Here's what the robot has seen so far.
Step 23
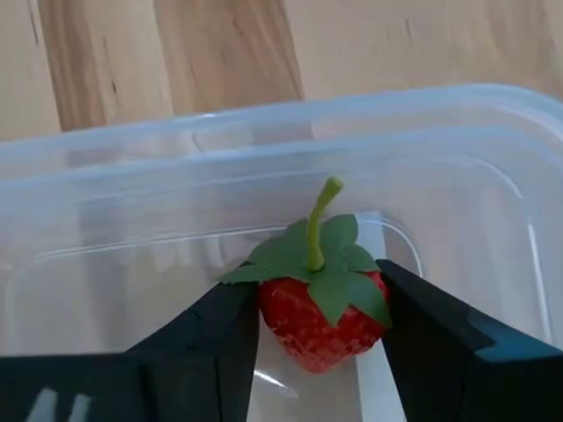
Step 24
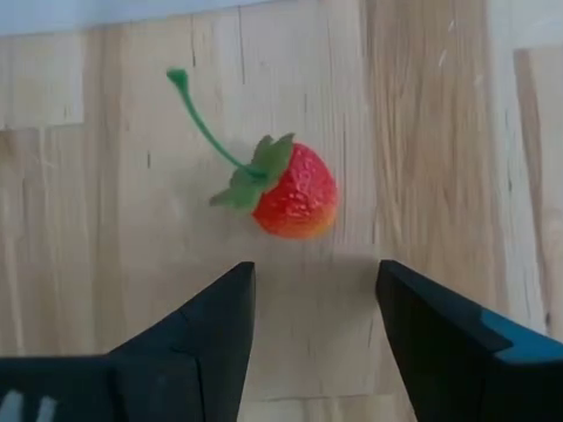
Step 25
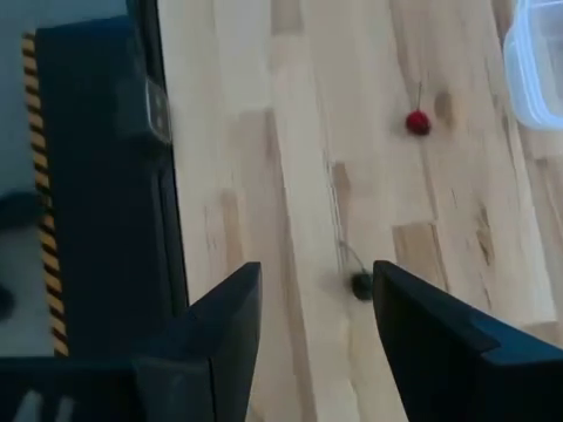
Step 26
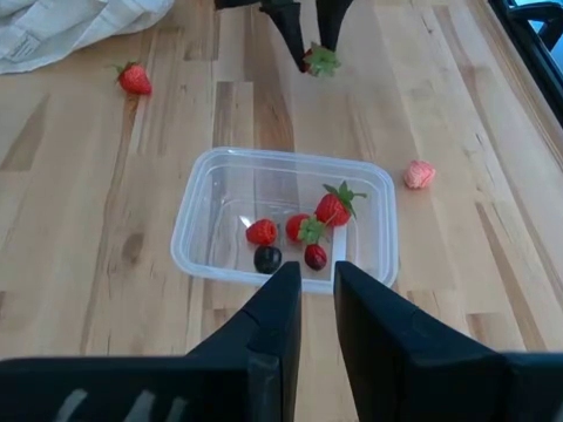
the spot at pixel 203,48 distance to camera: 19.3 in
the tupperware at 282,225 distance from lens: 14.0 in
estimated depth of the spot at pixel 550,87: 18.3 in
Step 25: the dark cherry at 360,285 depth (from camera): 12.6 in
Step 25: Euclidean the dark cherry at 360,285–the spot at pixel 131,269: 7.7 in
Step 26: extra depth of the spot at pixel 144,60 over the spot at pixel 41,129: 2.6 in
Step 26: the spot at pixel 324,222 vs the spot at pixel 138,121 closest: The spot at pixel 324,222
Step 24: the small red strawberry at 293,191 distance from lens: 3.9 in
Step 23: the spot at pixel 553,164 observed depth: 3.8 in
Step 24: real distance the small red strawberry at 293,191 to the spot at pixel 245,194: 0.6 in
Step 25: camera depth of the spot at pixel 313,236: 12.9 in
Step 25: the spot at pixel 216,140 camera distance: 13.3 in
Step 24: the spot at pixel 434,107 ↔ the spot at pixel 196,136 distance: 2.8 in
